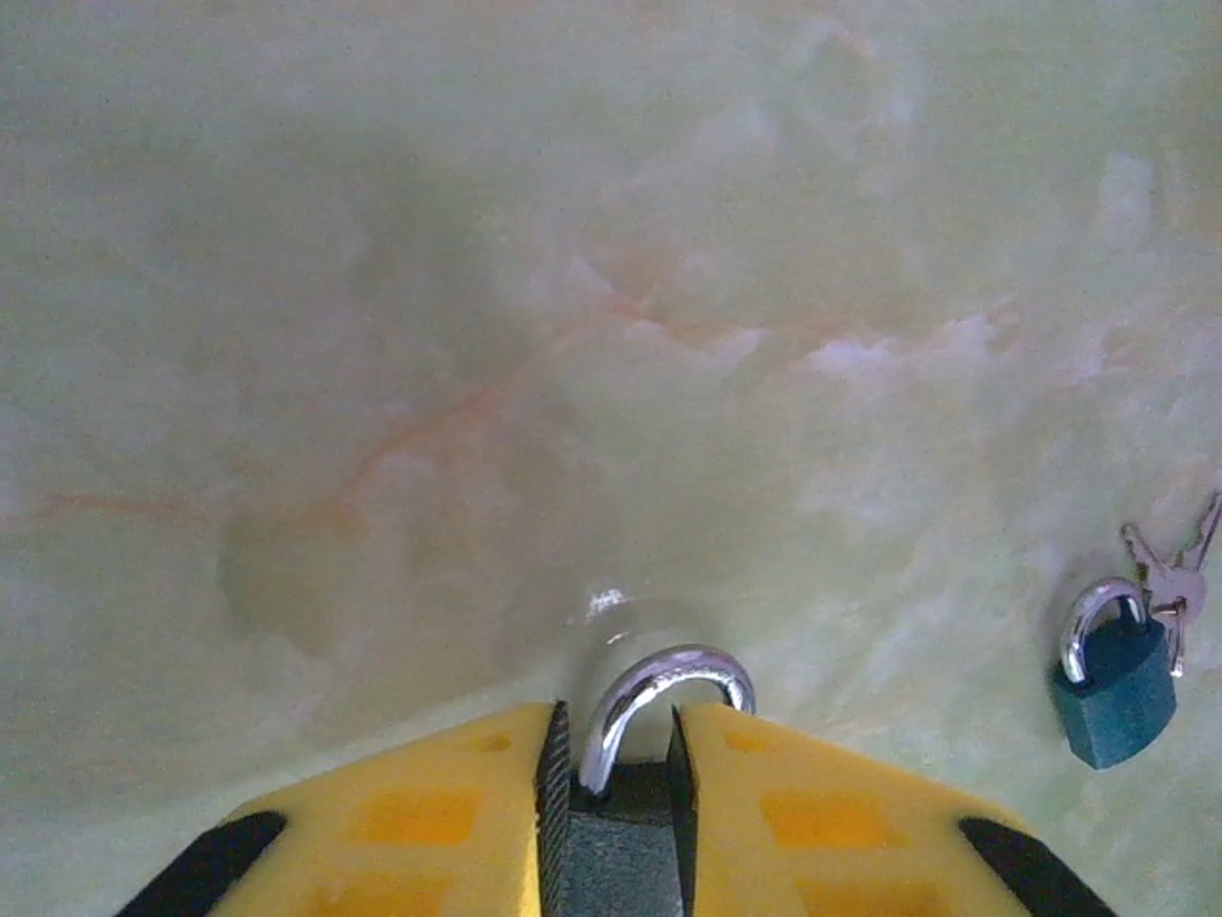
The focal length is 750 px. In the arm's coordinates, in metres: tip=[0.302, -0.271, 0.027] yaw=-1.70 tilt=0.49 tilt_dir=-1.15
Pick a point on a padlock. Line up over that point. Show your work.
Padlock: at (663, 661)
Where the gripper would land: (581, 644)
Gap right in the image ≈ 0.010 m
Gap up in the image ≈ -0.003 m
Image right, in the arm's axes = (cos(yaw), sin(yaw)) = (cos(-1.70), sin(-1.70)) = (-0.129, -0.992)
Image up, in the arm's axes = (-sin(yaw), cos(yaw)) = (0.992, -0.129)
Move = gap right · image right + gap up · image up = 0.010 · (-0.129, -0.992) + (-0.003) · (0.992, -0.129) = (-0.004, -0.010) m
Target = tip + move = (0.302, -0.271) + (-0.004, -0.010) = (0.298, -0.281) m
Distance to move = √((-0.004)² + (-0.010)²) = 0.011 m
Lined up to begin with (within 0.02 m)? 0.011 < 0.02, so yes
